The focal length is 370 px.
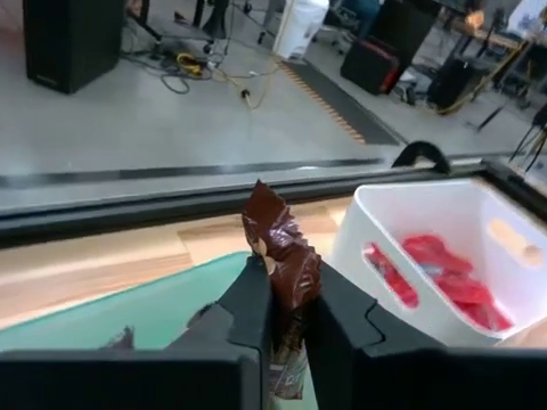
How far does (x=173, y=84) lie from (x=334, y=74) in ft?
6.968

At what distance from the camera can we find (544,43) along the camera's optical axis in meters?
4.239

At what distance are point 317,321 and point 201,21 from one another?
387.5 centimetres

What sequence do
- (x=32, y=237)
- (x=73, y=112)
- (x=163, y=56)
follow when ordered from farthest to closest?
(x=163, y=56) → (x=73, y=112) → (x=32, y=237)

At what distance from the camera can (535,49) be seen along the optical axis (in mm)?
4300

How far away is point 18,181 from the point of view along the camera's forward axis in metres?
1.409

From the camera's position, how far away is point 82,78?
2060mm

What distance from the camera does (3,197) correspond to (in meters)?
1.327

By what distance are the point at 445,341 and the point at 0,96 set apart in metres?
2.245

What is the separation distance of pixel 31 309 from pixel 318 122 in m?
2.831

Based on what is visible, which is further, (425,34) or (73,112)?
(425,34)

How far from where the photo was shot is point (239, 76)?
3.114m

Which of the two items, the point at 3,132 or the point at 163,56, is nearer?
the point at 3,132

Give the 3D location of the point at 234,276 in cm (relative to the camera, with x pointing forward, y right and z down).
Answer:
(20.9, -2.3, 4.1)

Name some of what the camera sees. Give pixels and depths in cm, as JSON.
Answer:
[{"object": "dark brown bar", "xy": [284, 256], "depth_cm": 9.3}]

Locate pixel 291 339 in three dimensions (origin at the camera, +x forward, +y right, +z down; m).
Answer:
(0.088, 0.004, 0.032)

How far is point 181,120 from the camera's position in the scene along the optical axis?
222.5 centimetres

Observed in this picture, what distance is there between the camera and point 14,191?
136.3 cm
